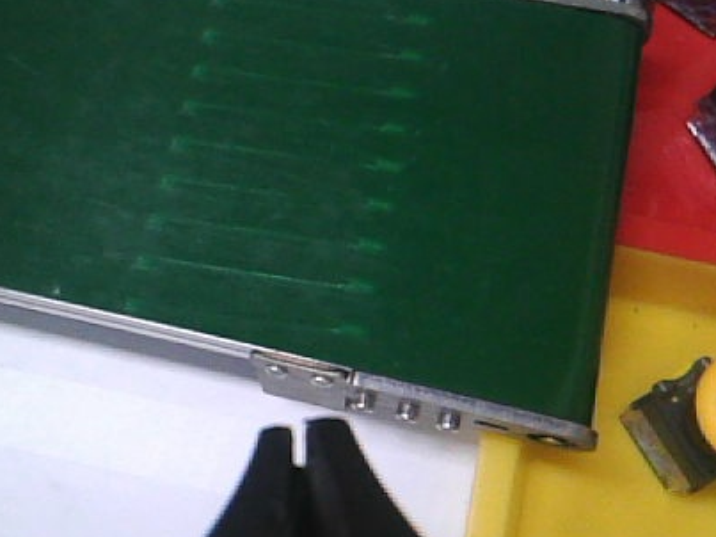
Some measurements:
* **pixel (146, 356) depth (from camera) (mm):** 356
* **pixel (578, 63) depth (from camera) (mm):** 319
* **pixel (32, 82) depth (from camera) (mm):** 310
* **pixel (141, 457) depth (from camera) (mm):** 342
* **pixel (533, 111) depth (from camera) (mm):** 313
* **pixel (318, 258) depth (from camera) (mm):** 295
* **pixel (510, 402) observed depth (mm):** 284
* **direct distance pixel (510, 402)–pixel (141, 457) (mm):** 150
